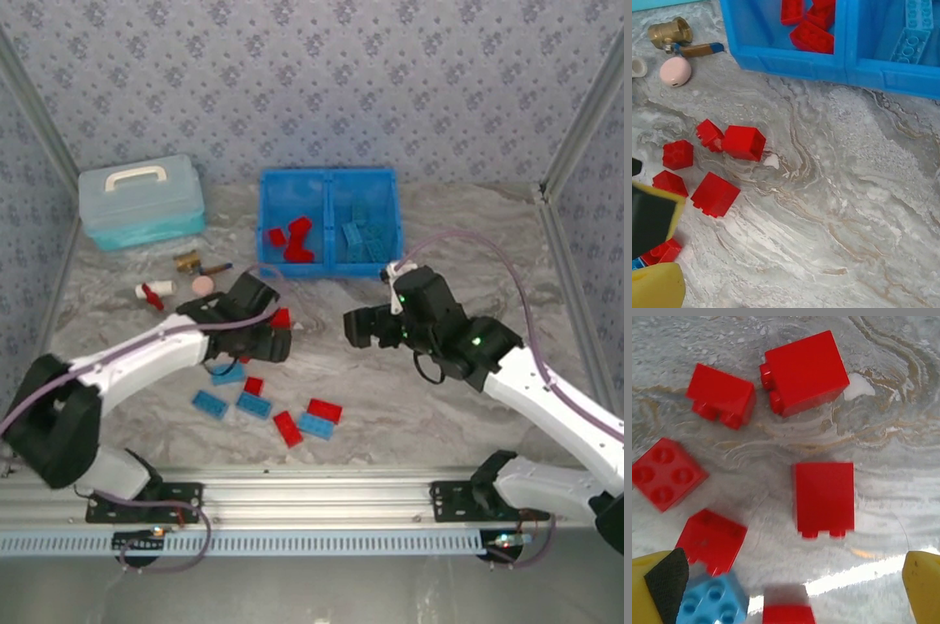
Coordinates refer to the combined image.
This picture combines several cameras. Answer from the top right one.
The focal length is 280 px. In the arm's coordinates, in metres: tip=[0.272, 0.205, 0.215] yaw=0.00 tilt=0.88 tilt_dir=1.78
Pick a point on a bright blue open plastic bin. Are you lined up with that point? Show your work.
Bright blue open plastic bin: at (883, 74)
Spot straight below the gripper: (865, 281)
Gap right in the picture ≈ 0.042 m
Gap up in the picture ≈ 0.200 m
Picture right, in the arm's axes = (cos(yaw), sin(yaw)) = (cos(0.00), sin(0.00)) = (1.000, 0.000)
Picture up, in the arm's axes = (-sin(yaw), cos(yaw)) = (0.000, 1.000)
Move = gap right × picture right + gap up × picture up = 0.042 × (1.000, 0.000) + 0.200 × (0.000, 1.000) = (0.042, 0.200) m
Target = tip + move = (0.272, 0.205) + (0.042, 0.200) = (0.314, 0.405) m
Length of the move = √(0.042² + 0.200²) = 0.204 m
Lined up (within 0.02 m)? 0.204 ≥ 0.02, so no
